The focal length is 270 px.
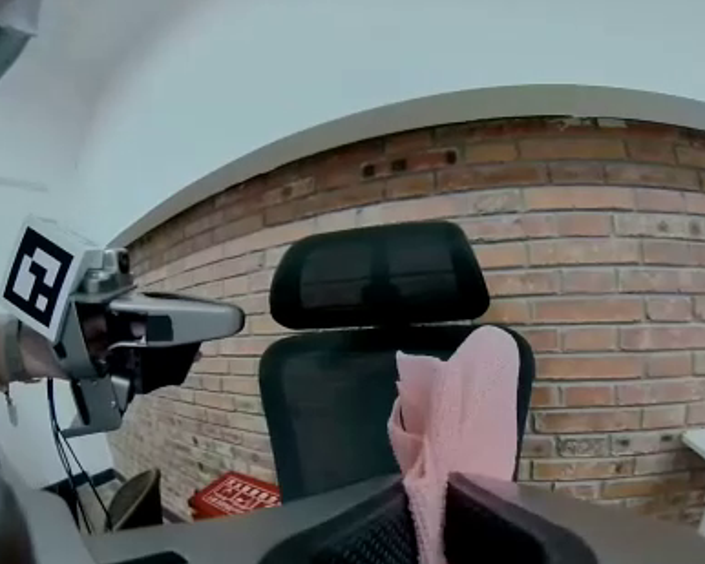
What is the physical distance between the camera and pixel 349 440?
50.4 cm

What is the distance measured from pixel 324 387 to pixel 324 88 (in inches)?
27.81

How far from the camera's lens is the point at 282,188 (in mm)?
891

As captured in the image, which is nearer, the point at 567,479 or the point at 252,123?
the point at 567,479

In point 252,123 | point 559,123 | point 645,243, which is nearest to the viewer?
point 645,243

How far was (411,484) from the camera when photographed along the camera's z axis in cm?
8.2

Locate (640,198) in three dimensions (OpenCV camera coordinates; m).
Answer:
(0.634, -0.235, 0.415)

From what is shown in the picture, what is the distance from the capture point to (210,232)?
1.051 meters

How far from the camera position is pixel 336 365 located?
0.556 metres

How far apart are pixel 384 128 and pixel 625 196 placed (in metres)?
0.599

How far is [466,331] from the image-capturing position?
0.516m

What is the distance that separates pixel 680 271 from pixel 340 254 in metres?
0.757

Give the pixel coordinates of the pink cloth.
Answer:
[459, 415]

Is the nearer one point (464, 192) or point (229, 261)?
point (464, 192)

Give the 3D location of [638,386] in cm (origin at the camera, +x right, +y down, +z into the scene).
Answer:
(61.3, 21.2, 36.2)

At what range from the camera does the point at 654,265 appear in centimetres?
38.3

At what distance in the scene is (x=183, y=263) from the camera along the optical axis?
1125 mm

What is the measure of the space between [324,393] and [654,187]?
0.903 meters
